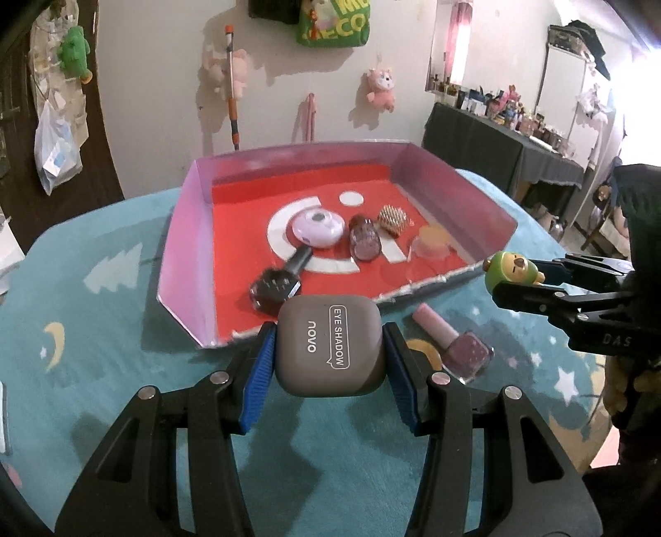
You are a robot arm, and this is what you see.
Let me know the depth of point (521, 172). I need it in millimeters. 879 mm
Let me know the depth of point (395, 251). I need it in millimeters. 264 mm
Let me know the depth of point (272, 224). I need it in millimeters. 284 mm
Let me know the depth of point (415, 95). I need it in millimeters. 1182 mm
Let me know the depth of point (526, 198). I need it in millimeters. 1667 mm
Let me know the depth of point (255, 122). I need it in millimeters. 1066 mm
